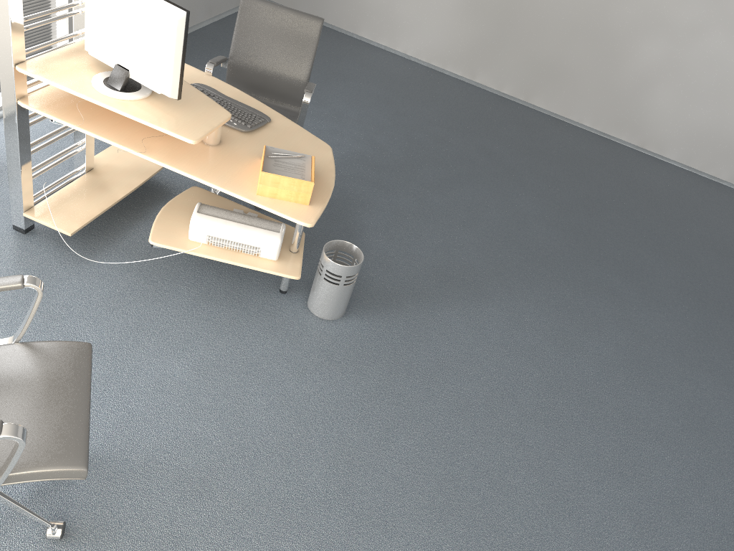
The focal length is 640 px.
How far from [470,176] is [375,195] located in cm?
101

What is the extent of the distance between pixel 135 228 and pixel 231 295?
69cm

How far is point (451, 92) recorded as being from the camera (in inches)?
248

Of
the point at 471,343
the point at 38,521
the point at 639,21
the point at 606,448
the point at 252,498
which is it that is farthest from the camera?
the point at 639,21

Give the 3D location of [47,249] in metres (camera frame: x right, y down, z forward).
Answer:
(-1.57, -0.13, 3.13)

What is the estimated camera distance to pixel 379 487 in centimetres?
262

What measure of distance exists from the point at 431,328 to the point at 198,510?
1.61m

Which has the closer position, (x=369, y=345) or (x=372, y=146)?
(x=369, y=345)

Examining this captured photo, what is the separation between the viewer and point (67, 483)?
2.27 m

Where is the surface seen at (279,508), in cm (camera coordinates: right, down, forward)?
(-33, 89, 243)

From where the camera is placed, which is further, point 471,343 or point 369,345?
point 471,343

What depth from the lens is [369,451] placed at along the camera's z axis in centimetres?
274

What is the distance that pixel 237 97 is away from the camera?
3.31m

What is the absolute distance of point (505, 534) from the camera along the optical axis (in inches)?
103

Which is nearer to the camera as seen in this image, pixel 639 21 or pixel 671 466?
pixel 671 466

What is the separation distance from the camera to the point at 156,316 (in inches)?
118

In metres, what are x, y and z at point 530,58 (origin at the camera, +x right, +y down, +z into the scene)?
(1.64, -2.17, 6.37)

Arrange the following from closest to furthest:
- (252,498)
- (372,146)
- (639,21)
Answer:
(252,498), (372,146), (639,21)

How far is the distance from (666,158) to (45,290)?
233 inches

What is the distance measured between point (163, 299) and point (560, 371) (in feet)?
7.02

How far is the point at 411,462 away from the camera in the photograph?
9.05 ft

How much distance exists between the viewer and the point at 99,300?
2.97 meters

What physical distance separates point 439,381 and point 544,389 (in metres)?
0.60
